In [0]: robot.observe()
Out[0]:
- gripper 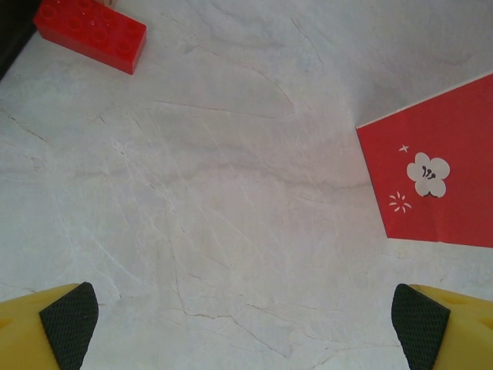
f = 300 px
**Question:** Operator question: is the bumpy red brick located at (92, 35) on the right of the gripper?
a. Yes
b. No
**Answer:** b

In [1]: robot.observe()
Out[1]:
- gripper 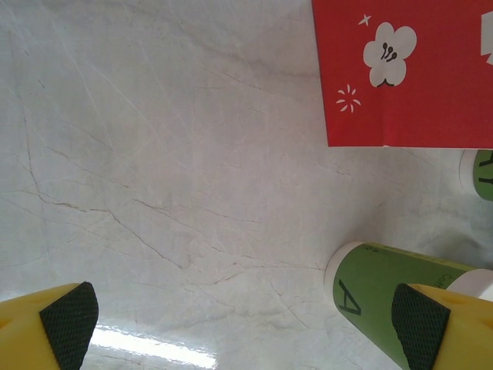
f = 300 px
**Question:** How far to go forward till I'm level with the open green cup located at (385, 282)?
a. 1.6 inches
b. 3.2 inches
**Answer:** b

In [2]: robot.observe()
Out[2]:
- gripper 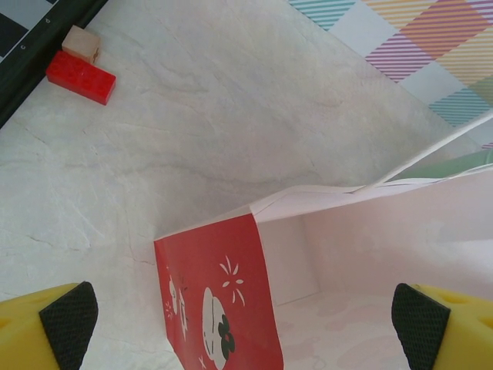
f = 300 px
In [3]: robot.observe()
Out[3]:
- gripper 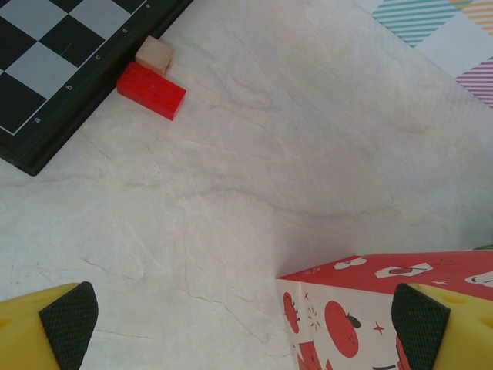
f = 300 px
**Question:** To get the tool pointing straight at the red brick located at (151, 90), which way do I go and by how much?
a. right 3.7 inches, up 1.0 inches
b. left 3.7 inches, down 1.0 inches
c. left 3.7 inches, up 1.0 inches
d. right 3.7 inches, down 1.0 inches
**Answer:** c

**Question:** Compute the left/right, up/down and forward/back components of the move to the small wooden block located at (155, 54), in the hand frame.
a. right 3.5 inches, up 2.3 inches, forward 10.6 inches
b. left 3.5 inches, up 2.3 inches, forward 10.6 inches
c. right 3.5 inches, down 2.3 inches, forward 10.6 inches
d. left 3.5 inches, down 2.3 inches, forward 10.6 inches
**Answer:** b

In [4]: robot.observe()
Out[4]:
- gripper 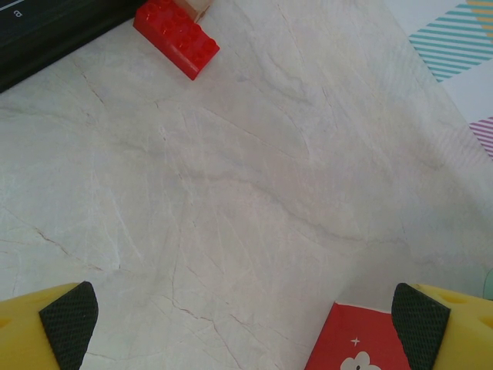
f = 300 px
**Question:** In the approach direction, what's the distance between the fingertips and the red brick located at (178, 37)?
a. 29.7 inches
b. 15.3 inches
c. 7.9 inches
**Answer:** c

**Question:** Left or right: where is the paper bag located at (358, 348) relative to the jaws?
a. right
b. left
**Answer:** a

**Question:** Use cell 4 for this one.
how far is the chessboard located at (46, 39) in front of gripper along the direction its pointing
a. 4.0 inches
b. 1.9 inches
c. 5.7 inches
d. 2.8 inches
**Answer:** c

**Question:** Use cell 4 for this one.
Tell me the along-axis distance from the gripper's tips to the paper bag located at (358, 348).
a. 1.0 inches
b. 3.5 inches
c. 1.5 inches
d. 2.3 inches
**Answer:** b

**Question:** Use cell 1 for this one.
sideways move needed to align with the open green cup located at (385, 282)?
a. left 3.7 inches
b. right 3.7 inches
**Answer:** b

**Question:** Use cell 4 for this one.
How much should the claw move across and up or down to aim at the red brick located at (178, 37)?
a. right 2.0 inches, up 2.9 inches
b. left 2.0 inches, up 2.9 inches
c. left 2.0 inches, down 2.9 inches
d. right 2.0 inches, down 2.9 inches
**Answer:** b

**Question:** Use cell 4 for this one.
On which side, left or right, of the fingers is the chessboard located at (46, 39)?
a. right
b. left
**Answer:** b

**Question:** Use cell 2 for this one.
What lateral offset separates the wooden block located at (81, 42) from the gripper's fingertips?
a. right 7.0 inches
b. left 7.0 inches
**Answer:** b

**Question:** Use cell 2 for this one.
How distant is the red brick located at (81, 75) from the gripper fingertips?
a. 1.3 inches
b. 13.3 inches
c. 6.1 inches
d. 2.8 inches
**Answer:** b

